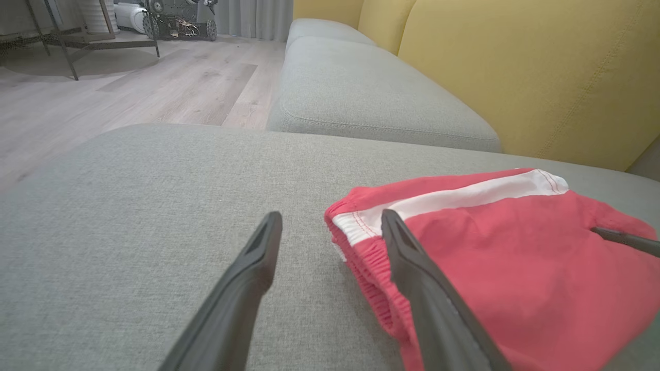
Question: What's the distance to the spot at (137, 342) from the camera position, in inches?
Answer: 5.3 inches.

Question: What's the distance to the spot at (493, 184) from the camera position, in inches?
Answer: 9.5 inches.

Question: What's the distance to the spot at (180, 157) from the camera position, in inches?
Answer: 11.0 inches.

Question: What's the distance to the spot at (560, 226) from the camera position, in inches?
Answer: 8.7 inches.

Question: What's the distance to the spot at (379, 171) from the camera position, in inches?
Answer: 11.7 inches.

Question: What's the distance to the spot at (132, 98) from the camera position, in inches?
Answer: 49.6 inches.

